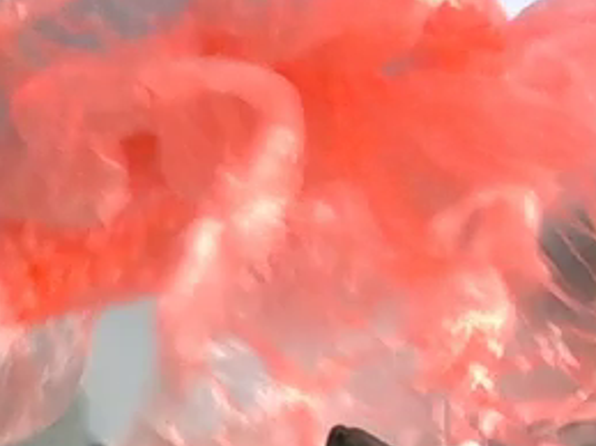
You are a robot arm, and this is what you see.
Say the depth of point (562, 396). Round it.
22 centimeters.

What's the camera's distance to point (477, 323)? Round it.
21 centimeters.

Judging from the image, how far is point (477, 323) from point (40, 440)? Round it.
53 centimeters.

Is point (40, 440) at less than 90 centimeters from the camera? True or false?
True.

How much distance lies between point (562, 396) and point (495, 242), point to point? Round it.
4 centimeters.

What's the z-distance of point (562, 182) from the camera? Round it.
21 centimeters.

From point (488, 316), how far is point (562, 182)? Round it.
3 centimeters.

